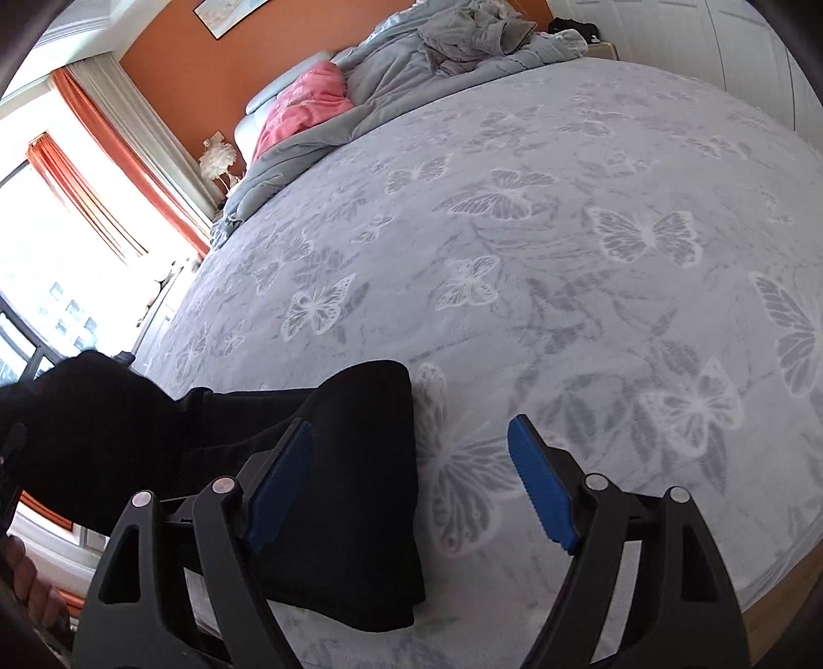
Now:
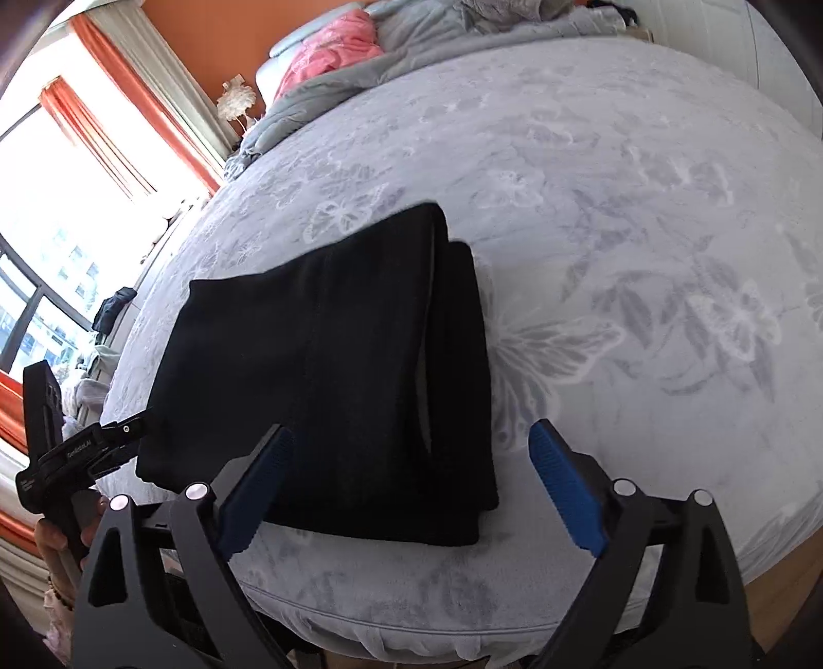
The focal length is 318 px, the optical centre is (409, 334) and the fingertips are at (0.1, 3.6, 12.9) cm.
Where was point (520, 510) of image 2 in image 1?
[464, 600]
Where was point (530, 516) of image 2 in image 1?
[472, 605]
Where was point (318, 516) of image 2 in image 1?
[309, 601]
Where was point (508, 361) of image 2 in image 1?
[457, 476]
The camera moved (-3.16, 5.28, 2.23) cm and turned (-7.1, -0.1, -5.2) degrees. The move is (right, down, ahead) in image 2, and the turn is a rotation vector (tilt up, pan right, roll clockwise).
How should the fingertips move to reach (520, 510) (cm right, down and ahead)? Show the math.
In image 1: (464, 600)
Lens distortion: too large to triangulate
Depth by eye ≈ 12.2 cm
Right of the camera ≈ 5.1 cm
Down from the camera ≈ 8.0 cm
Offset = (right, down, depth) - fingertips = (5.1, 8.0, 12.2) - (0.1, 3.6, 12.9) = (5.0, 4.4, -0.7) cm
Between the fingers? no
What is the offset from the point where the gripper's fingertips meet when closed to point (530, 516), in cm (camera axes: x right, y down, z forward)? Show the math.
In image 1: (472, 605)
Lens distortion: too large to triangulate
Depth by eye ≈ 11.8 cm
Right of the camera ≈ 5.5 cm
Down from the camera ≈ 8.2 cm
Offset = (right, down, depth) - fingertips = (5.5, 8.2, 11.8) - (0.1, 3.6, 12.9) = (5.4, 4.6, -1.1) cm
Between the fingers? no
